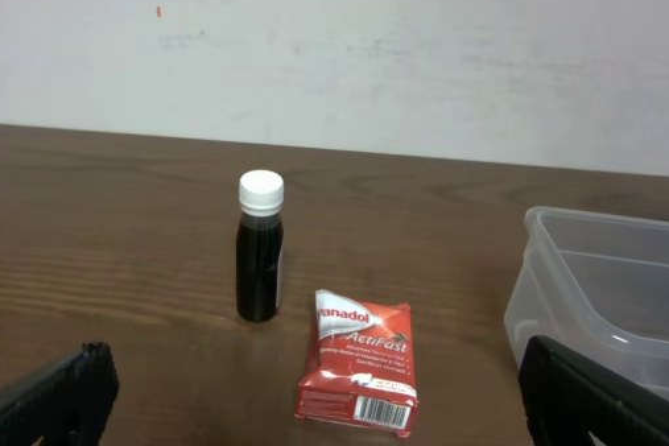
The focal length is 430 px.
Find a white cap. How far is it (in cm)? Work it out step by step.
Position in the image: (261, 182)
Opposite edges: (261, 170), (261, 215)
Size in pixels = 215 − 170 = 45 px
Physical size ≈ 3.0 cm
Distance from the camera = focal length × physical size ÷ size in pixels = 430 × 3.0 ÷ 45 = 28.7 cm
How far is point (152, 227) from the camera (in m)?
0.421
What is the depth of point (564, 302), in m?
0.242
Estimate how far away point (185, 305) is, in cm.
33.5
